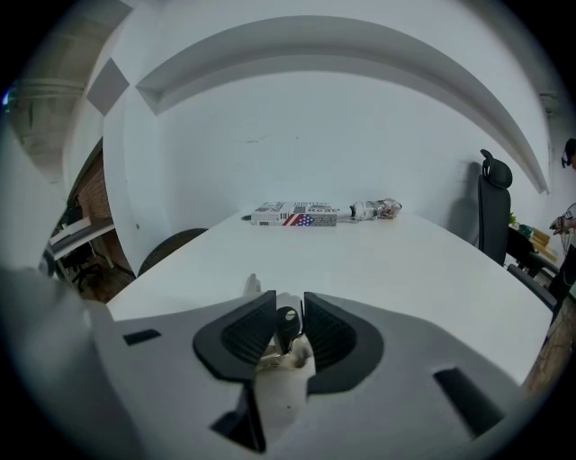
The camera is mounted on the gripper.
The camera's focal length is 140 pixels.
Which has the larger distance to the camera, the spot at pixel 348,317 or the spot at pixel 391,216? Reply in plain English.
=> The spot at pixel 391,216 lies farther out.
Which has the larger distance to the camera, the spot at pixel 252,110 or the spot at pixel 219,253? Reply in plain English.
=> The spot at pixel 252,110 lies farther out.
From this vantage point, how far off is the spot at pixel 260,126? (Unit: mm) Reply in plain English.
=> It's roughly 448 mm from the lens.
